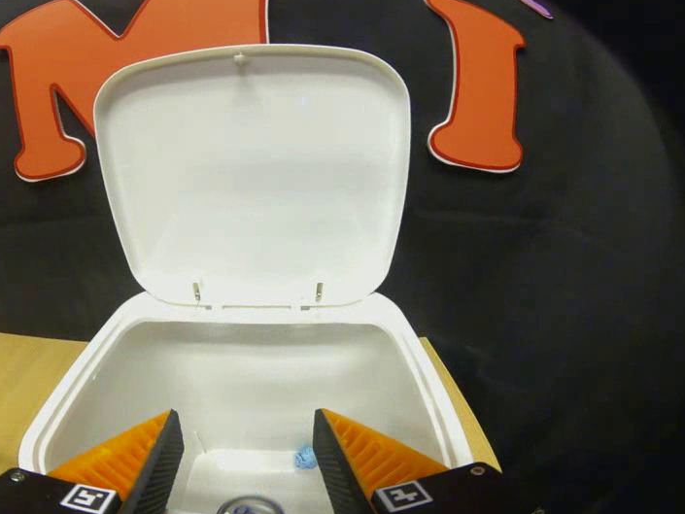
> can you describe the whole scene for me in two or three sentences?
a white bin with its lid flipped up sits on a light wooden surface, with a small crumpled blue thing and a round metallic-looking item inside. two gripper fingers with orange ribbed parts and black-and-white markers reach in from the bottom. behind it is a black backdrop with big orange letter cutouts.
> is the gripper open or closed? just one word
open
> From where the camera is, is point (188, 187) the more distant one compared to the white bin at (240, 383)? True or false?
False.
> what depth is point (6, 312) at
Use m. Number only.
0.37
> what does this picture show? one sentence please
a gripper with orange and black fingers is held over an open white container in front of a dark backdrop with orange letters.
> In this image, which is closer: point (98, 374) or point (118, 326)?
point (98, 374)
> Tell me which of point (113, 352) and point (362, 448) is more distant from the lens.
point (113, 352)
